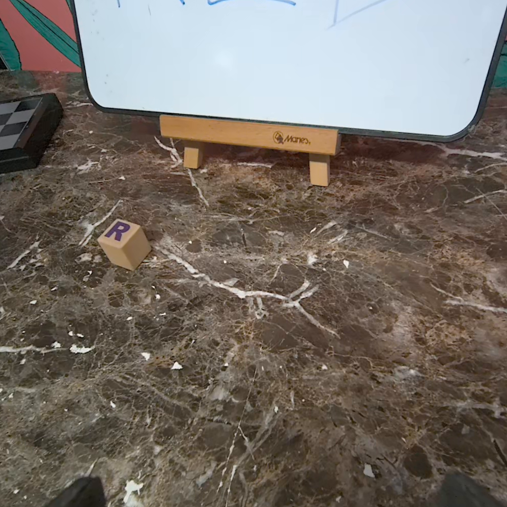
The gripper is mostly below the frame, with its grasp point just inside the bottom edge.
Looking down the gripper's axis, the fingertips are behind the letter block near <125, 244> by twenty-three centimetres.
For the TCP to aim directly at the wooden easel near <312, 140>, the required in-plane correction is four centimetres to the right and seven centimetres up.
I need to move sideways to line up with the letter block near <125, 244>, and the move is thirteen centimetres to the left.
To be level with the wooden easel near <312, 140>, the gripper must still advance twenty-nine centimetres.
